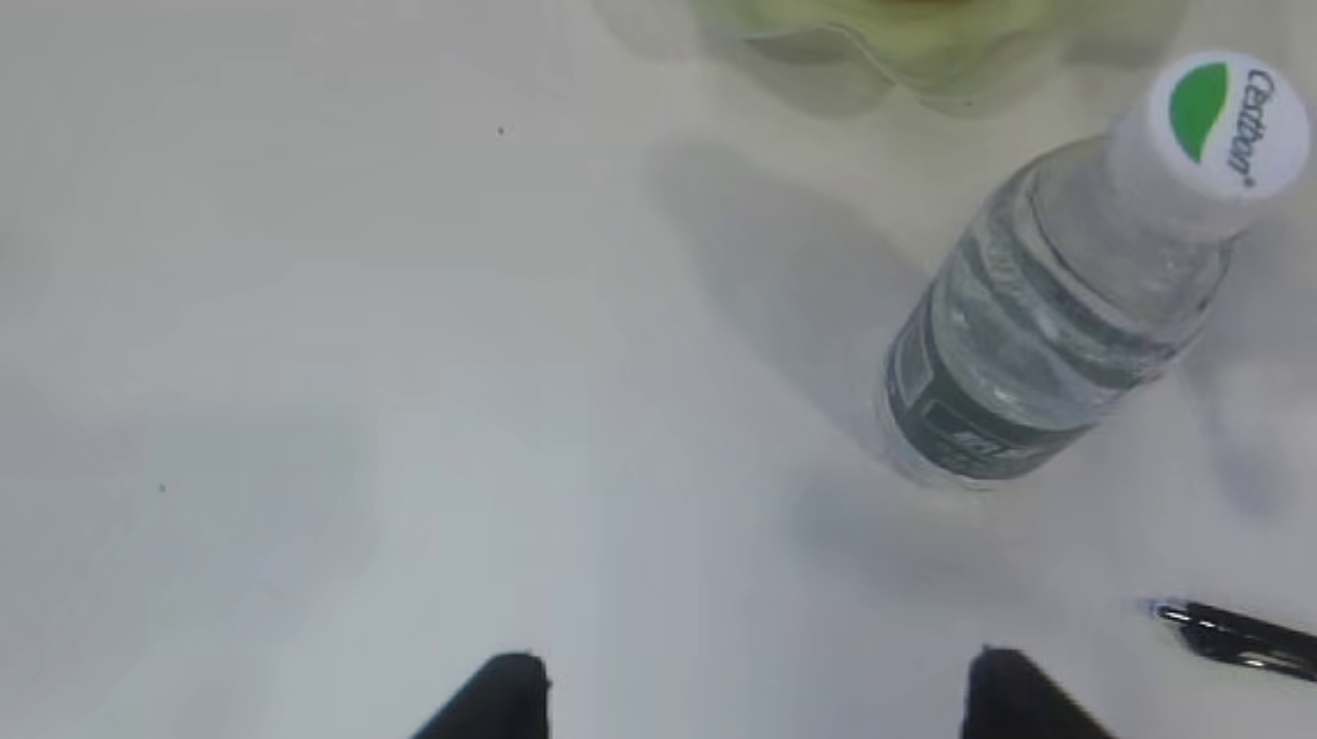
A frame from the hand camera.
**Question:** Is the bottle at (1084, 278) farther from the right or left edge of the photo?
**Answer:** left

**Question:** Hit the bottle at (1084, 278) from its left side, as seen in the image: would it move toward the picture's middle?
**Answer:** no

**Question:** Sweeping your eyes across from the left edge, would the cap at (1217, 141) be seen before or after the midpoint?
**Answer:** after

